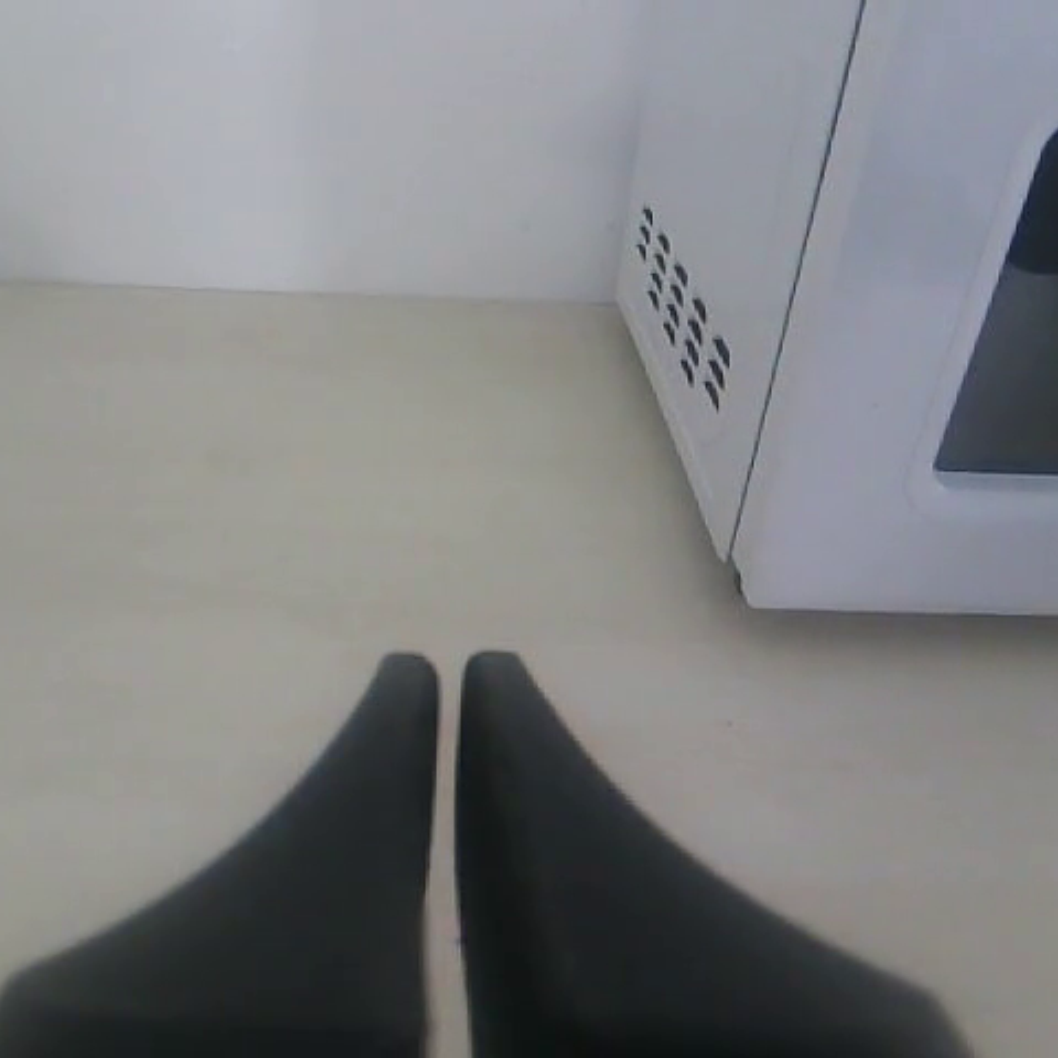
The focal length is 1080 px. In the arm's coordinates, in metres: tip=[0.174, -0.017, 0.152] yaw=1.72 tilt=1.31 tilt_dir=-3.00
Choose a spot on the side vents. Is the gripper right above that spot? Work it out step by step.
Side vents: pixel (686, 305)
Where the gripper would land: below the image
Gap right in the image ≈ 0.103 m
Gap up in the image ≈ 0.370 m
Image right, in the arm's axes = (cos(yaw), sin(yaw)) = (cos(1.72), sin(1.72)) = (-0.149, 0.989)
Image up, in the arm's axes = (-sin(yaw), cos(yaw)) = (-0.989, -0.149)
Move = gap right × image right + gap up × image up = 0.103 × (-0.149, 0.989) + 0.370 × (-0.989, -0.149) = (-0.381, 0.047) m
Target = tip + move = (0.174, -0.017) + (-0.381, 0.047) = (-0.207, 0.030) m
Distance to move = √((-0.381)² + 0.047²) = 0.384 m
Lined up (within 0.02 m)? 0.384 ≥ 0.02, so no
